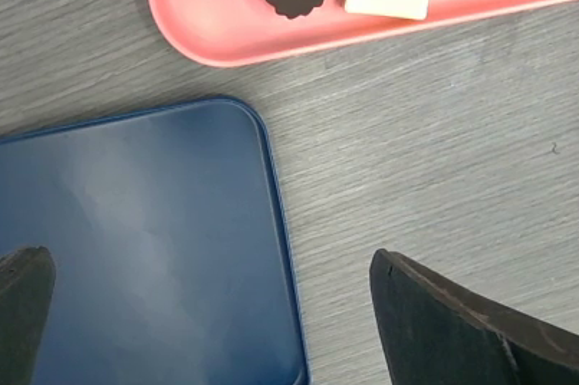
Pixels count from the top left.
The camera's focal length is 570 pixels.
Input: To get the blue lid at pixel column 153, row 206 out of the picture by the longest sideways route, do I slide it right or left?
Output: right
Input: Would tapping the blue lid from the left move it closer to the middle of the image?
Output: yes
